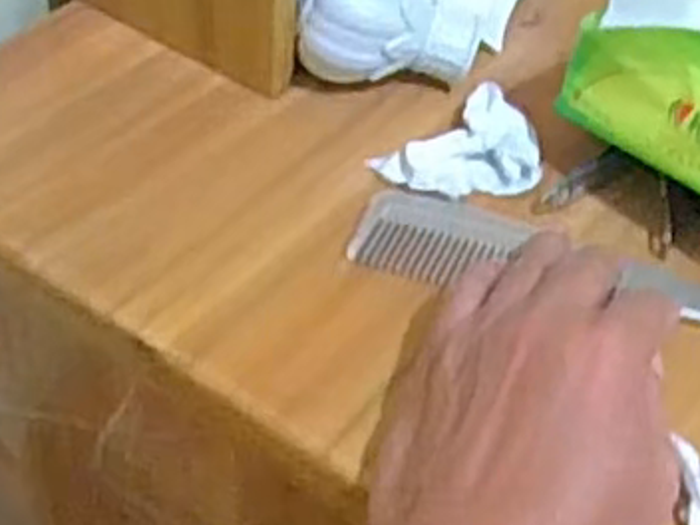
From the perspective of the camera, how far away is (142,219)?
50.6 cm

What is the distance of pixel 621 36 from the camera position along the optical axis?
0.476 meters

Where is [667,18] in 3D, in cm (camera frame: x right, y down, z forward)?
(11.4, -8.7, 45.3)

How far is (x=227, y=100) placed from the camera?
1.823 feet

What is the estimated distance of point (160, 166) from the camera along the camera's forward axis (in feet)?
1.740

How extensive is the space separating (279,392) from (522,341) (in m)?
0.093

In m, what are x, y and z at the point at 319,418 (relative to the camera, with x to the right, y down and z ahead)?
(-0.010, 0.052, 0.434)

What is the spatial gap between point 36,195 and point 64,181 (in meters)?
0.013

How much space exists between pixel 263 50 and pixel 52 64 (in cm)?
10.2

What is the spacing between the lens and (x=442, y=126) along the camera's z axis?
540 mm

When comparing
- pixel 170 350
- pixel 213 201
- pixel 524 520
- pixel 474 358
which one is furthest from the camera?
pixel 213 201

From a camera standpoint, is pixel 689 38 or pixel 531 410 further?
pixel 689 38

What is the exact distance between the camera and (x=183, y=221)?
0.506m

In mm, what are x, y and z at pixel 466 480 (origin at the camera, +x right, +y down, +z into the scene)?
(33, 62, 373)

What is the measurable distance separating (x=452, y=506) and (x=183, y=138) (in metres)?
0.232

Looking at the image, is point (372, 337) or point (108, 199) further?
point (108, 199)

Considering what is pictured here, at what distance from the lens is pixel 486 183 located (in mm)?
516

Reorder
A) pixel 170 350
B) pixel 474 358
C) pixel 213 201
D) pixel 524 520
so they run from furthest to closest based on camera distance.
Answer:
pixel 213 201
pixel 170 350
pixel 474 358
pixel 524 520

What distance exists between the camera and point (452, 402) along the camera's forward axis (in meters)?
0.396

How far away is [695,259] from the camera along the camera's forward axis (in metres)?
0.496

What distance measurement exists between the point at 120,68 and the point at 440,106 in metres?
0.144

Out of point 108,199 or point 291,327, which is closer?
point 291,327
